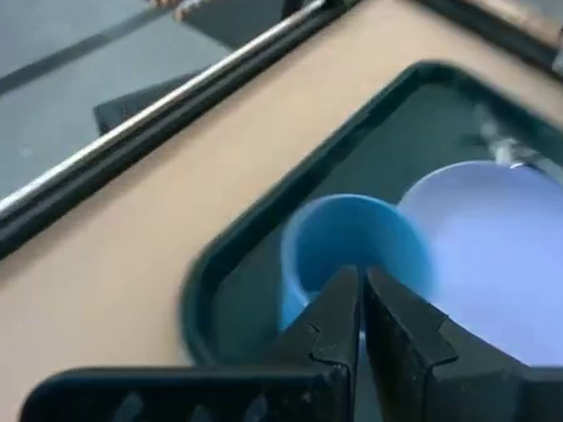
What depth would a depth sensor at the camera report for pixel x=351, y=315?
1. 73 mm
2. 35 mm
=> 1
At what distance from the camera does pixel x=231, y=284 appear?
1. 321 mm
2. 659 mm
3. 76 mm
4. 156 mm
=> 1
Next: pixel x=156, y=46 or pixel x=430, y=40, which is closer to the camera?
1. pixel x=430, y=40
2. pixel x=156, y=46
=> 1
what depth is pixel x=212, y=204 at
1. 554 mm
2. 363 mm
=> 2
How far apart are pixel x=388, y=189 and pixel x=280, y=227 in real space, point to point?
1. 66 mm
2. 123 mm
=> 2
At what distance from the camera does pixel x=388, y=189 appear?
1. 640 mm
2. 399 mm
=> 2
